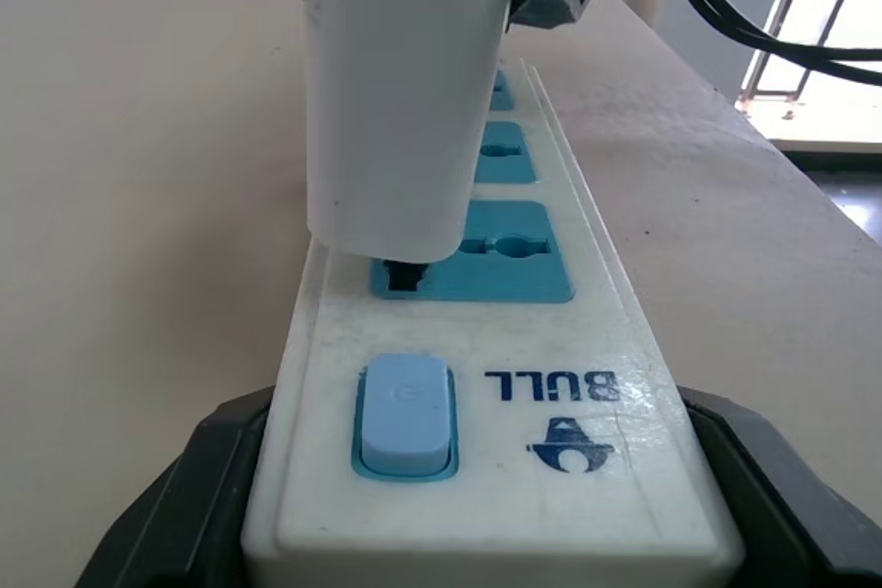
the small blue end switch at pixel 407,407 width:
1 centimetre
